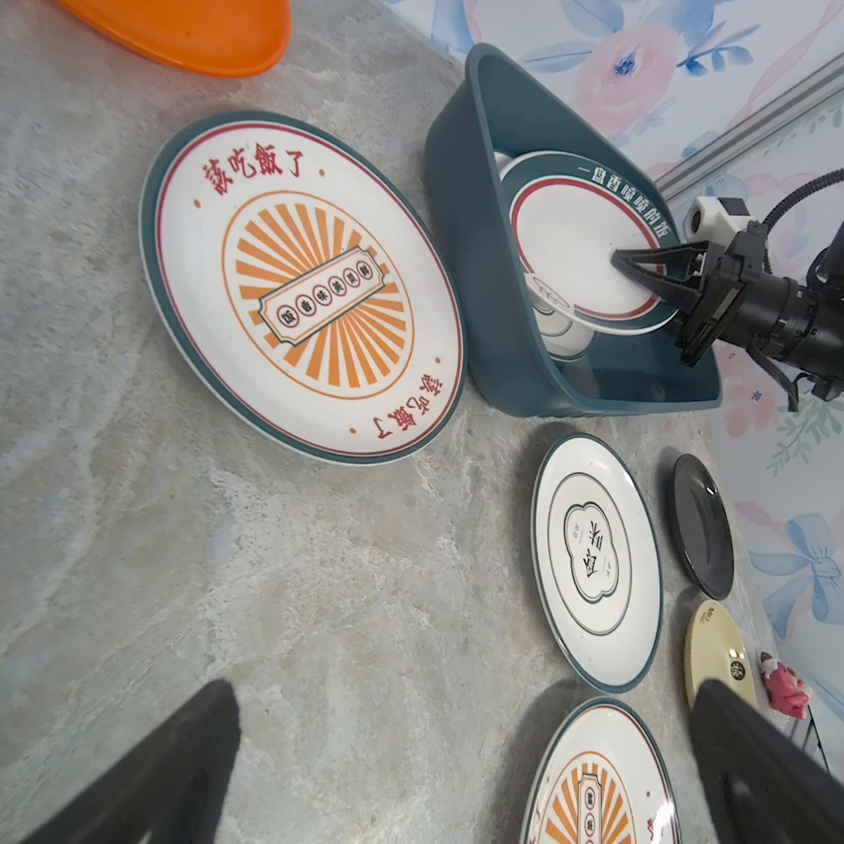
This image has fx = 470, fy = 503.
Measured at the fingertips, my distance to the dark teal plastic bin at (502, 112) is 39 centimeters.
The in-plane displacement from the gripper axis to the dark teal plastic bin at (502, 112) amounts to 2 centimeters right and 13 centimeters up.
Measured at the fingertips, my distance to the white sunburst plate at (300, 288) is 22 centimeters.
